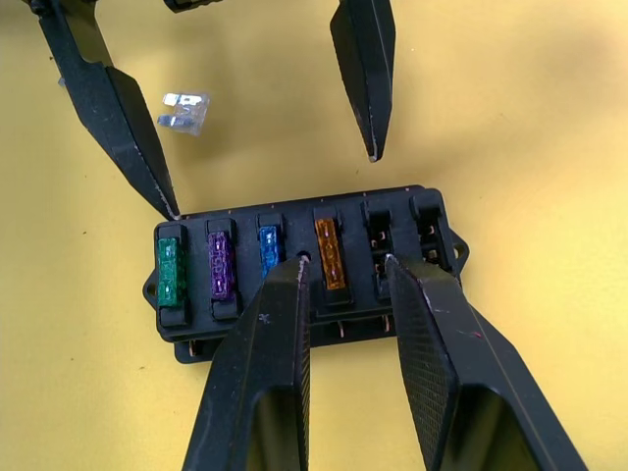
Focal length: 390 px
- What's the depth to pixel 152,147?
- Around 12.6 centimetres
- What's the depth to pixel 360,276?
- Around 12.0 centimetres
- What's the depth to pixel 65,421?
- Around 12.7 centimetres
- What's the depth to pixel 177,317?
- Around 11.6 centimetres
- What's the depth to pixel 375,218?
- Around 12.2 centimetres
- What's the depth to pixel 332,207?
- Around 12.3 centimetres
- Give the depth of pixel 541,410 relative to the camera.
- Around 5.7 centimetres
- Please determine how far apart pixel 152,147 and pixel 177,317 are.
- Around 5.5 centimetres
